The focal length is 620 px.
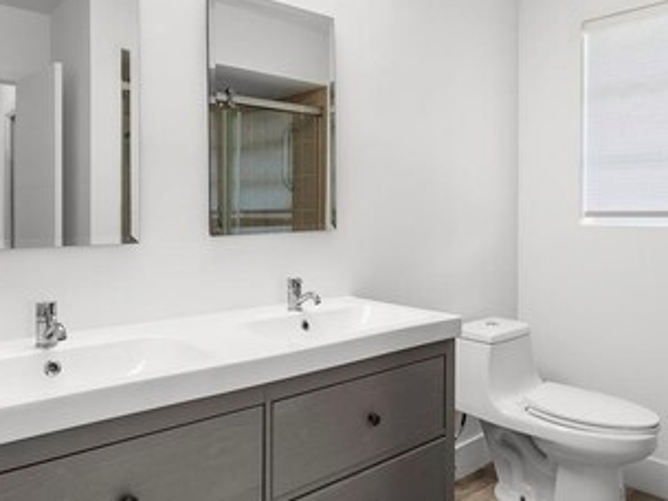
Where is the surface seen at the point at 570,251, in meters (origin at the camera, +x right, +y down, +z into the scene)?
(1.12, -0.01, 3.00)

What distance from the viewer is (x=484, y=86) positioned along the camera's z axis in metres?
2.92

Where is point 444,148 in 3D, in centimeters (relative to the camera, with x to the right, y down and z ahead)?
(49, -46, 273)

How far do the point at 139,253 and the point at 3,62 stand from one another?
2.06 feet

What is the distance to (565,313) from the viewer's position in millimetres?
3040

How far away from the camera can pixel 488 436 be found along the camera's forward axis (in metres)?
2.78

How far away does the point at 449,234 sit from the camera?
278 cm

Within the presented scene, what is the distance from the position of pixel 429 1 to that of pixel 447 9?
0.13 metres

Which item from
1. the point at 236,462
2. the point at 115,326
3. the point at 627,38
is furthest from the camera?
the point at 627,38

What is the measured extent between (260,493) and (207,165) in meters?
0.95

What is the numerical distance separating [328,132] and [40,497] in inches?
57.9

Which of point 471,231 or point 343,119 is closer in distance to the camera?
point 343,119

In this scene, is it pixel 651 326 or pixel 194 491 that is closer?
pixel 194 491

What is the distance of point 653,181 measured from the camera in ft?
8.98

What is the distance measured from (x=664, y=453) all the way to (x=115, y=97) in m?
2.62

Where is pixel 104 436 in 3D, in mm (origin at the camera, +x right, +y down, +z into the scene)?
(-451, 356, 1254)

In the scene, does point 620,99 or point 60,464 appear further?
point 620,99

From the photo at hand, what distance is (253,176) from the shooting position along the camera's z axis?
2.05m

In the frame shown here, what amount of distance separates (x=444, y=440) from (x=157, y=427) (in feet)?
3.33

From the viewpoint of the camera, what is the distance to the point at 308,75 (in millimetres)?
2177

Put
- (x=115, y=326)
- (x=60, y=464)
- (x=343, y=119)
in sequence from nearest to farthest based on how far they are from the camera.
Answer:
(x=60, y=464)
(x=115, y=326)
(x=343, y=119)

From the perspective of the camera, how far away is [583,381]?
9.88 ft

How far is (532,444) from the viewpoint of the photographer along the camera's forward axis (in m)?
2.60
